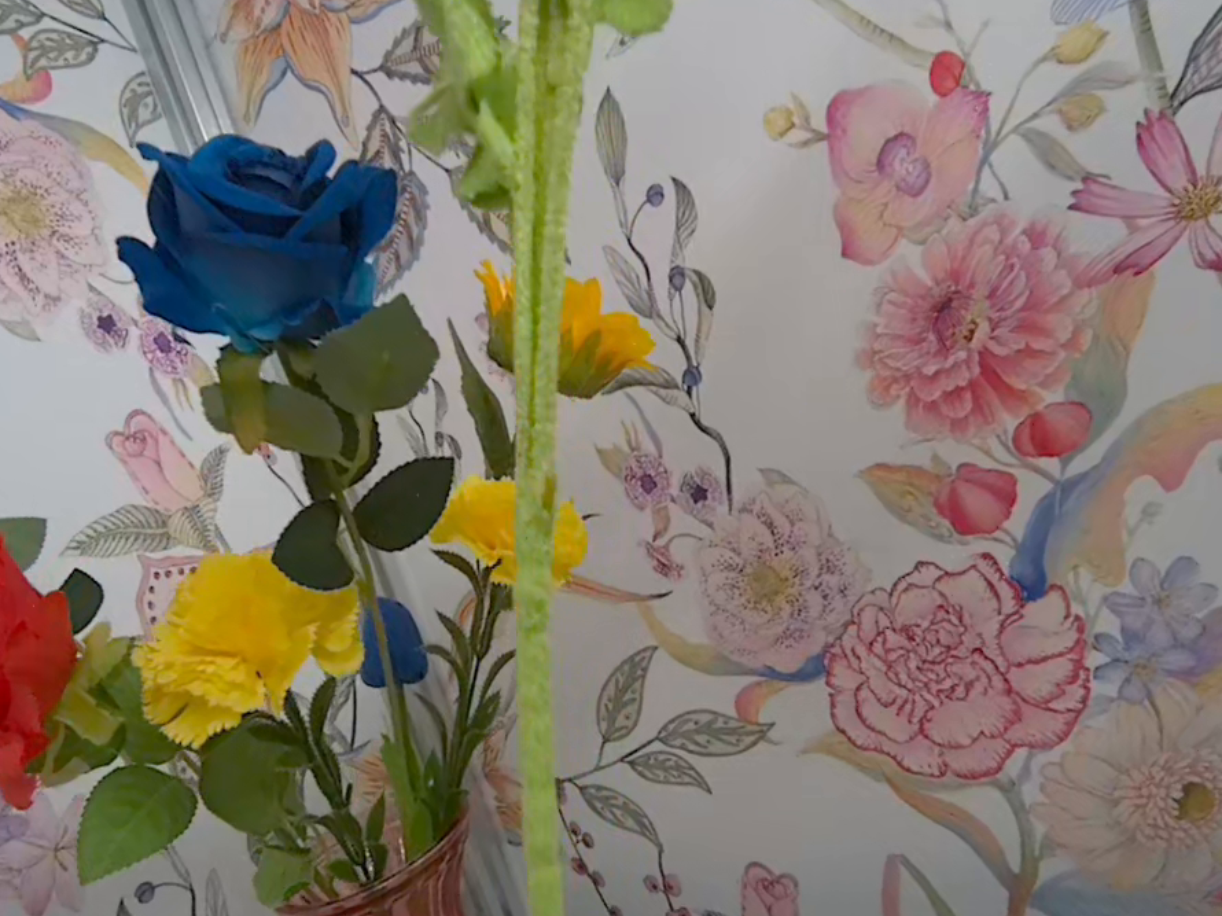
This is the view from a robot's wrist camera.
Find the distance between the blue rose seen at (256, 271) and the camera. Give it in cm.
23.4
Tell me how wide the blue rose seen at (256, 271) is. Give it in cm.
5.8
